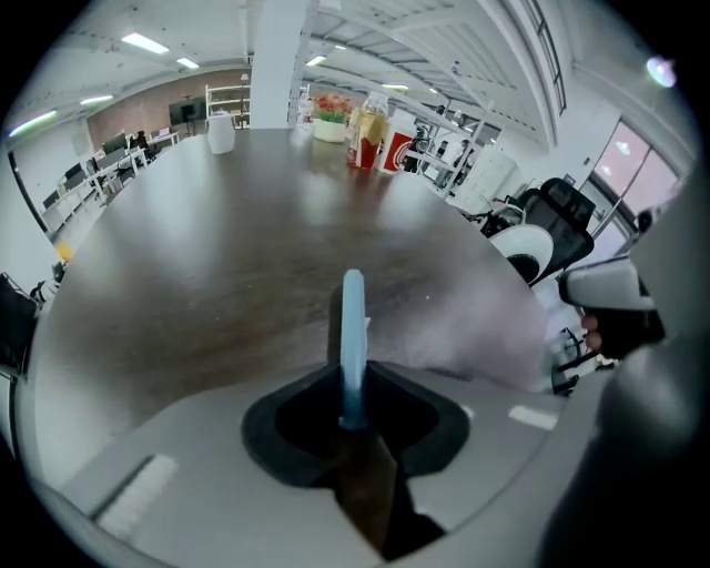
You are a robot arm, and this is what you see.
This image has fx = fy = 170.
| distance camera to the spot at (x=213, y=337) | 9 cm |
| estimated 3D distance, the utility knife seen at (x=353, y=334) to the spot at (x=301, y=263) | 8 cm |
| depth at the utility knife seen at (x=353, y=334) | 10 cm |
